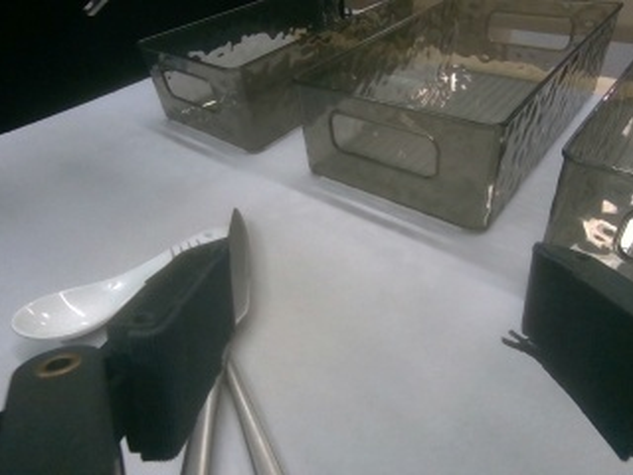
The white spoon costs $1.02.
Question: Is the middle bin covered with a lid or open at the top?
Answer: The middle bin is open at the top.

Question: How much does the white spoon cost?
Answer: The white spoon costs $1.02.

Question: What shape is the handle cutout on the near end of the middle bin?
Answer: A rectangle with rounded corners.

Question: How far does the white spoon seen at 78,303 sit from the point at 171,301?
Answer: 239 millimeters

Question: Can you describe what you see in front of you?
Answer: I see a white surface with see-through, smoky grey bins toward the back and right. A white spoon and some metal utensils lie on the left, near one of my dark gripper fingers. My other finger is on the right side of the view.

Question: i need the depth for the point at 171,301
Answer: 71 millimeters

